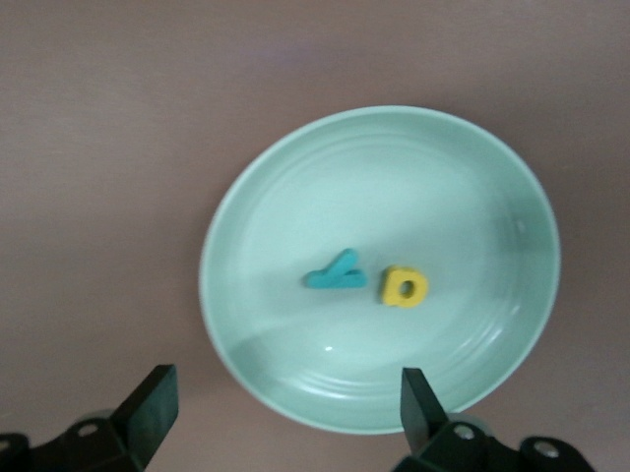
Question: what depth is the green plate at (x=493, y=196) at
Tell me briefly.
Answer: Looks like 21.1 centimetres.

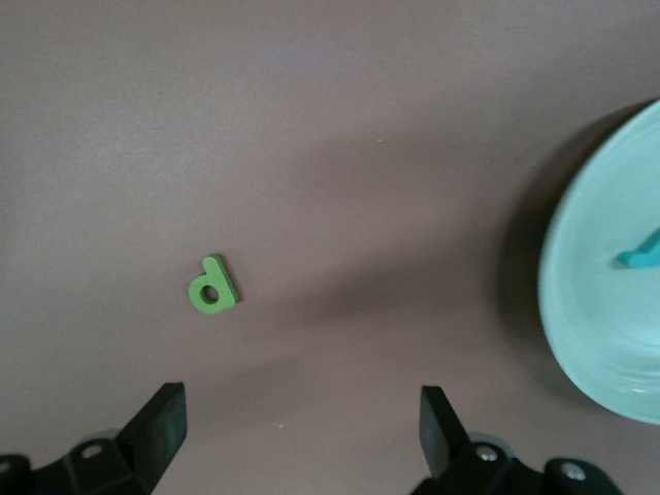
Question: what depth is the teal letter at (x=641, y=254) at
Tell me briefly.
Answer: Looks like 22.3 centimetres.

